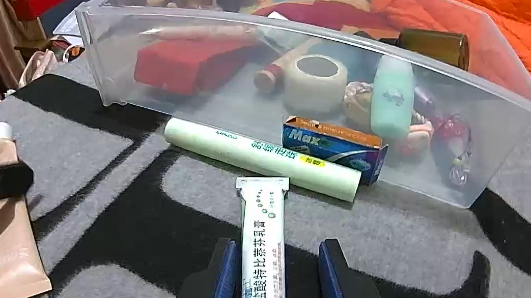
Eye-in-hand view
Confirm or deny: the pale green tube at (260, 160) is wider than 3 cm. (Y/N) N
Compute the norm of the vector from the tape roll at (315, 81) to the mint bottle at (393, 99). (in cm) 3.4 cm
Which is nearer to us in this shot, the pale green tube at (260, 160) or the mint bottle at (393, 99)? the mint bottle
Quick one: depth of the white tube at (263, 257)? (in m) 0.112 m
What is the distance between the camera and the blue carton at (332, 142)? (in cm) 14.4 cm
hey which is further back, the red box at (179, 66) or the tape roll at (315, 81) the red box
